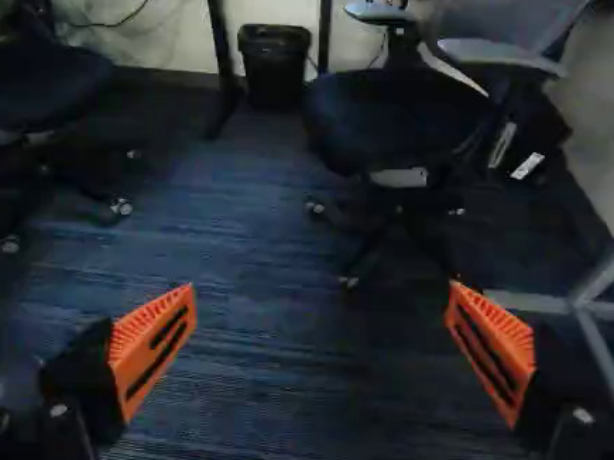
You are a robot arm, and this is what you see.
Query: Distance of the bin at (275, 64) from the lens (mm)? No need to be exact. Write numbers in words.
Result: One thousand seven hundred twenty-four millimetres.
Query: More than 2000 millimetres between the camera and point (439, 20)? (Y/N)
Result: N.
Query: I want to know how far point (559, 305) is from the camera. In mm, please. No need to be exact. Write numbers in words.
Result: Nine hundred ninety-seven millimetres.
Query: distance camera point (606, 277)
In mm, please. No need to be exact. Write numbers in words.
Result: Eight hundred seventy-one millimetres.
Query: does point (6, 308) exceed 490 millimetres in distance from the camera
(Y/N)
Result: Y.
